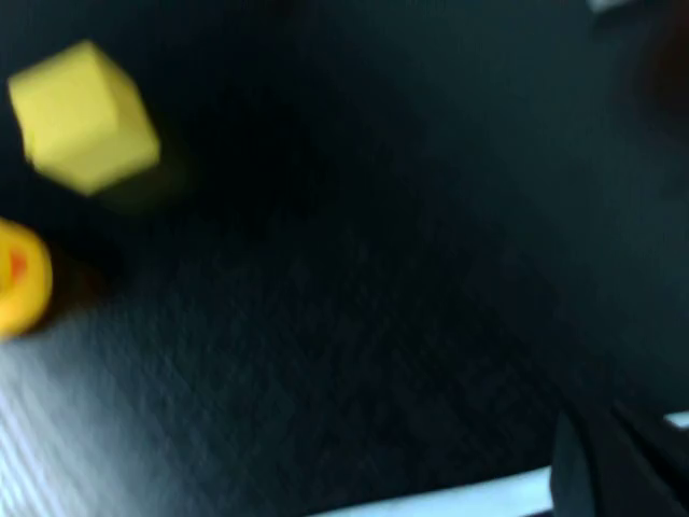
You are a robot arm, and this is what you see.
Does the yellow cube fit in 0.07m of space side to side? yes
